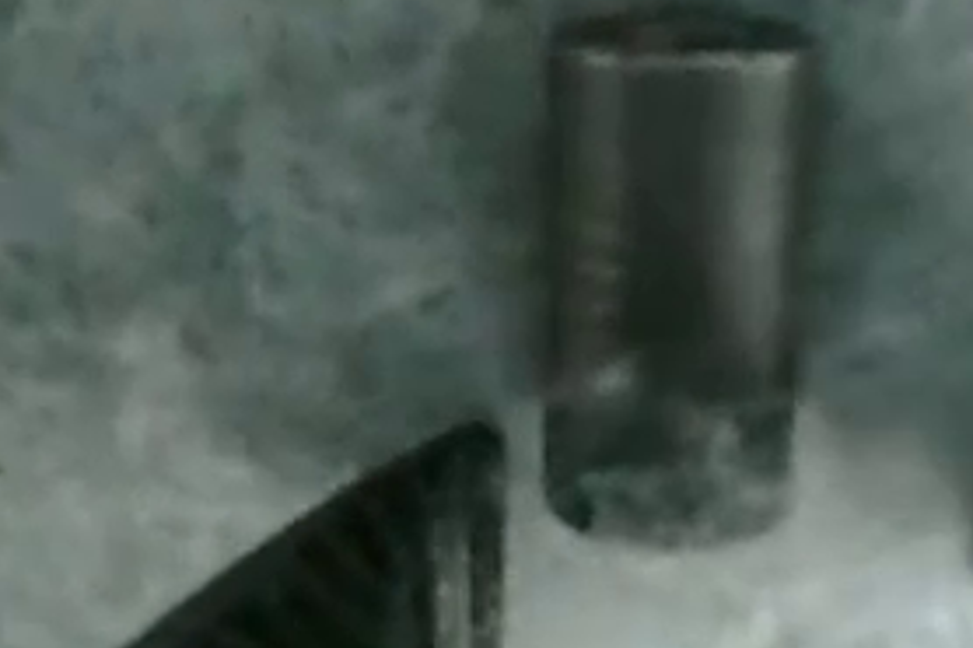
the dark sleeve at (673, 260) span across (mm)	18
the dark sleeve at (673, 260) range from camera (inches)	4.1
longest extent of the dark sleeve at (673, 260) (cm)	3.7
